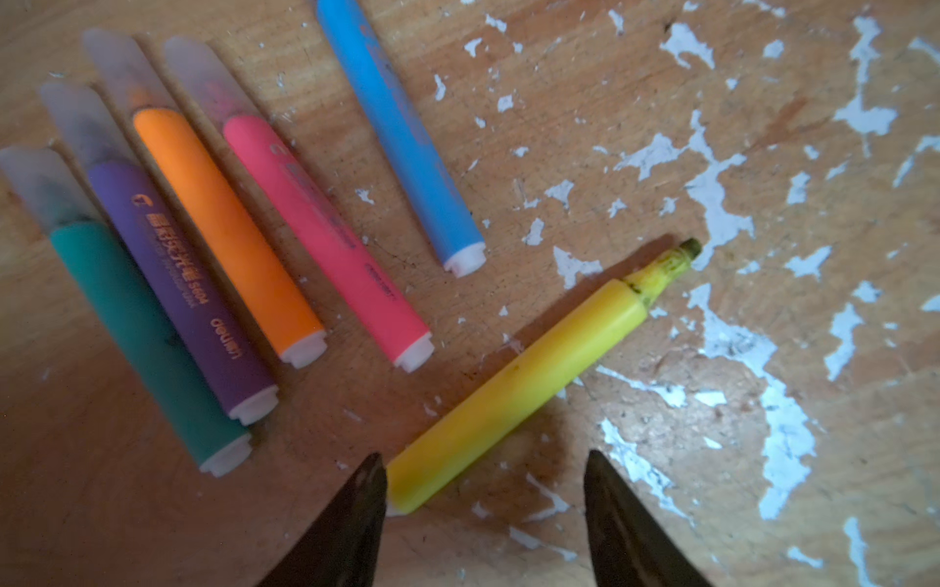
In the camera image, which way should you move to go from the blue pen at pixel (419, 168) toward the yellow pen at pixel (608, 314), left or right? right
To push the pen cap at pixel (197, 68) out of the shot without it ever being centred, should the camera turn left or right? right
A crop window is centered on the blue pen at pixel (419, 168). To re-center it on the pen cap at pixel (197, 68), which way should it slide, left or right? left
A scan reads the image's pixels row by row starting from the top. Which does it reach first, the pen cap at pixel (197, 68) or the yellow pen at pixel (608, 314)? the pen cap
